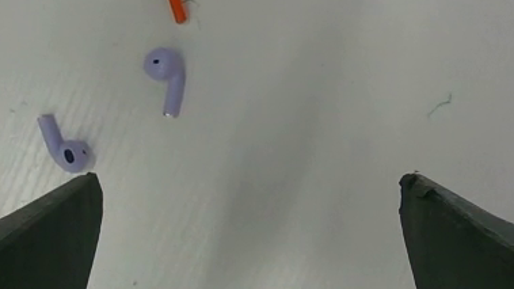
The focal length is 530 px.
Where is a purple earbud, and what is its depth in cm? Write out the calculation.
Position in the image: (164, 63)
Edge pixels: (156, 48), (181, 103)
Size in the image = sqrt((181 - 156)**2 + (103 - 48)**2) = 60 px
Actual size ~ 2.8 cm
Depth = focal length * actual size / size in the image = 530 * 2.8 / 60 = 24.7 cm
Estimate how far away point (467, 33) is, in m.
0.27
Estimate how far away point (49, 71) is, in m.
0.25
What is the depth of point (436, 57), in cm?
26.4
